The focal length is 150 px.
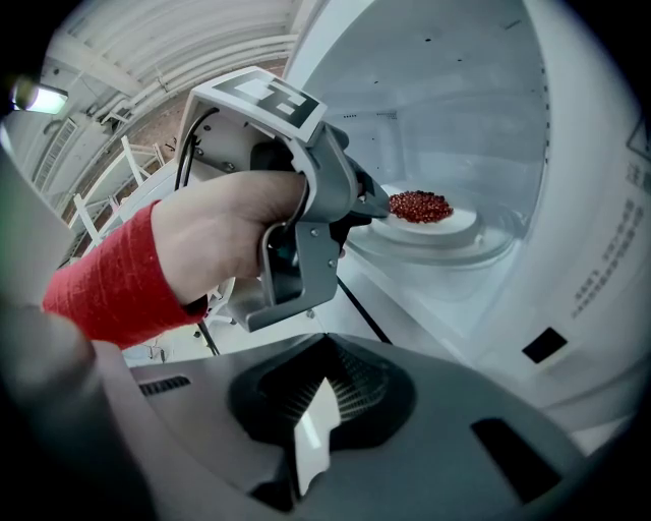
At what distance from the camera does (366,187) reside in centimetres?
13.3

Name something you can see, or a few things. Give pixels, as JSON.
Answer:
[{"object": "plate", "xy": [453, 219]}]

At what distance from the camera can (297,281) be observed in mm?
100

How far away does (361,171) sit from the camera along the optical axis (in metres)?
0.128

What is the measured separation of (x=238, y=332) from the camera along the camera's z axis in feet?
3.378

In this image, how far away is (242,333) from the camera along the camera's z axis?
1016 millimetres

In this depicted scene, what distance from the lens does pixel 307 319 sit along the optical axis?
0.944 m
